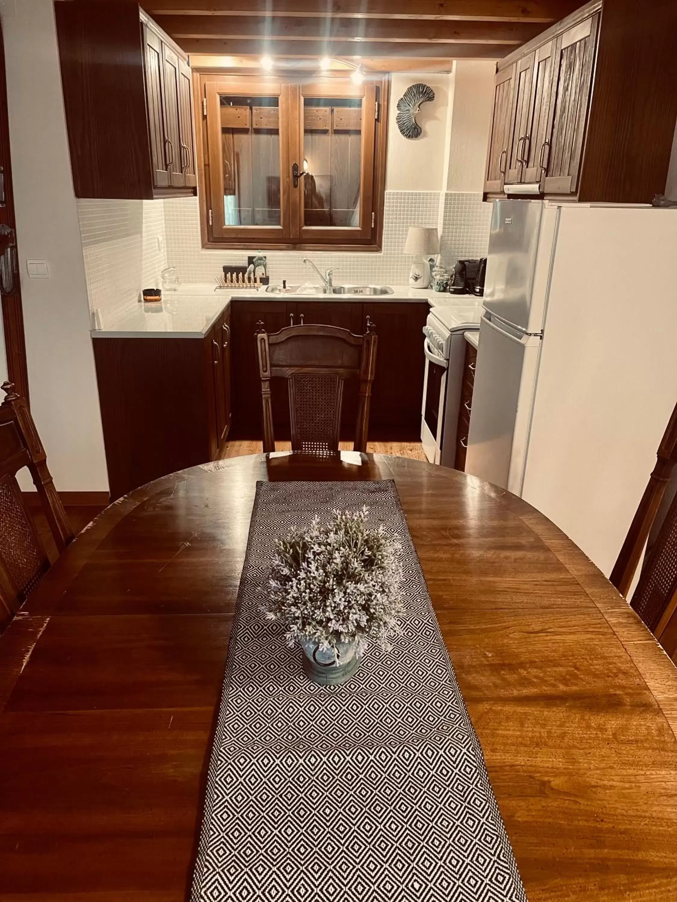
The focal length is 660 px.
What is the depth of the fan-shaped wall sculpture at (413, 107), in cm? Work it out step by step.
Opposite edges: (424, 83), (404, 137)
Physical size ≈ 39.6 cm
Apparent size = √((424 − 404)² + (137 − 83)²) = 58 px
Depth = focal length × physical size ÷ apparent size = 660 × 39.6 ÷ 58 = 450.6 cm
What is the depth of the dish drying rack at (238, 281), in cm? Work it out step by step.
Opposite edges: (216, 281), (268, 281)
Physical size ≈ 38.0 cm
Apparent size = 268 − 216 = 52 px
Depth = focal length × physical size ÷ apparent size = 660 × 38.0 ÷ 52 = 482.3 cm
